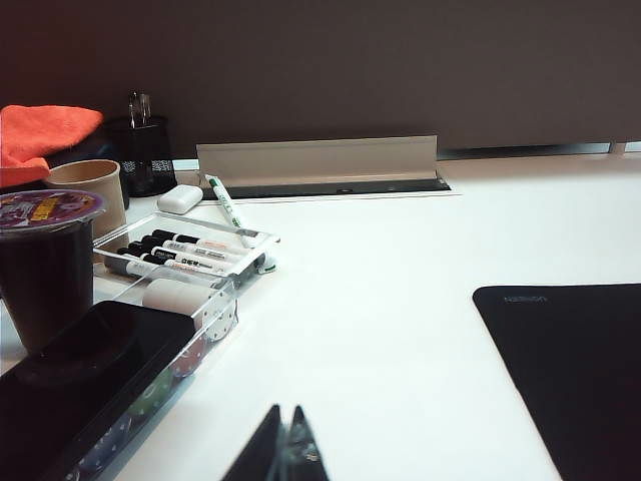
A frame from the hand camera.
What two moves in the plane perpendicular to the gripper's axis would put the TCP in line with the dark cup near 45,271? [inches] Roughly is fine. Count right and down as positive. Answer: -7, 3
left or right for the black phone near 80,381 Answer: left
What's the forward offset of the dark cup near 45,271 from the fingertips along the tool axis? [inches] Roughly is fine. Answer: 7
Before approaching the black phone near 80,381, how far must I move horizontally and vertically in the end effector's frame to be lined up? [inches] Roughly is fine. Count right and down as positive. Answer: -5, 4
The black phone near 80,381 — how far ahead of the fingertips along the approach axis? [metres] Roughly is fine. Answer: 0.12
